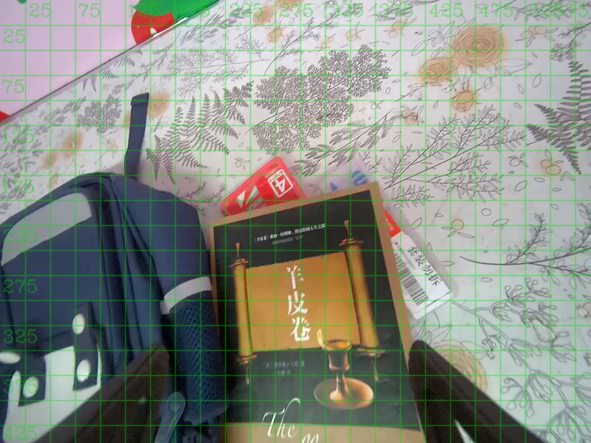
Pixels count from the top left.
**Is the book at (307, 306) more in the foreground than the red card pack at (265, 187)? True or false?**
True.

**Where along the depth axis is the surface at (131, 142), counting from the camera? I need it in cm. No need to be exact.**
32

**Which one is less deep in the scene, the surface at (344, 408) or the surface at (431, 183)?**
surface at (344, 408)

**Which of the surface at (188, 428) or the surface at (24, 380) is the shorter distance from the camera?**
surface at (188, 428)

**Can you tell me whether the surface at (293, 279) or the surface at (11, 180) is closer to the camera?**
surface at (293, 279)

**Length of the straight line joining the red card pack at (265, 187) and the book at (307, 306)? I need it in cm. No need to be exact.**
11

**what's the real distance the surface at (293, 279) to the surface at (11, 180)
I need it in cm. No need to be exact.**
48

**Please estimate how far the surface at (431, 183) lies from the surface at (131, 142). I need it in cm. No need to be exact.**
35

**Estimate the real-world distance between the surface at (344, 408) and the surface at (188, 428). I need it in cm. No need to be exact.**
10

